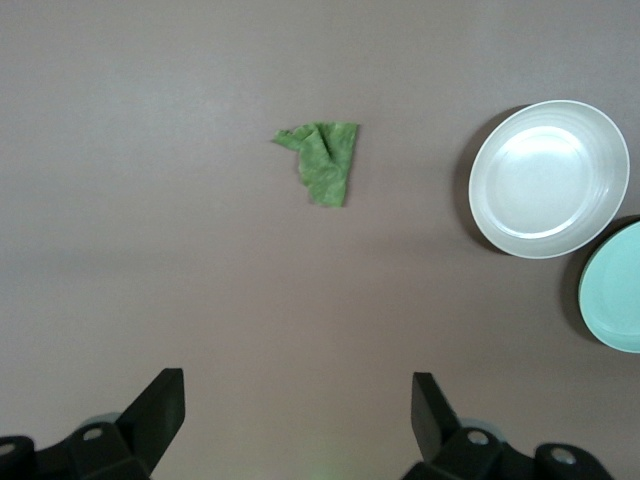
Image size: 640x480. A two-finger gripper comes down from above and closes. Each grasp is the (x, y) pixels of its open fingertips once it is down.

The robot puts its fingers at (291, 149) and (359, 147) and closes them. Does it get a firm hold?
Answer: Yes

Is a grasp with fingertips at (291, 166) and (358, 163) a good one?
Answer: Yes

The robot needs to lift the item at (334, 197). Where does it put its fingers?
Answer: [[289, 152], [354, 176]]

